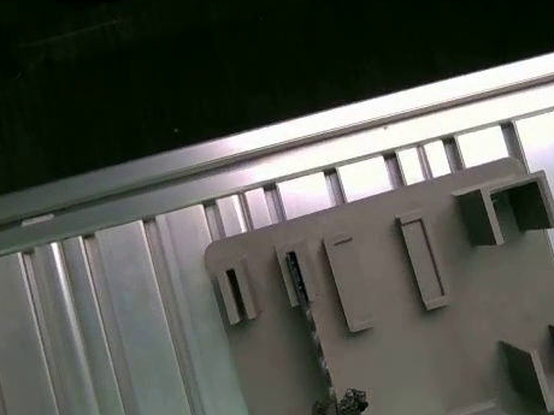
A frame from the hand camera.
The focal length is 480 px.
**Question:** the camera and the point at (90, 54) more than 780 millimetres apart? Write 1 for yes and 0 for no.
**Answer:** 1

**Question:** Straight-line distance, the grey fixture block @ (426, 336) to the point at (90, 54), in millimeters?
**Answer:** 1119

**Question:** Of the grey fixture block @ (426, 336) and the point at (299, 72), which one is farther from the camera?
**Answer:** point at (299, 72)

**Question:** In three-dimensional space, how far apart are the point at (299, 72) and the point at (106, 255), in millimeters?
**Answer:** 919

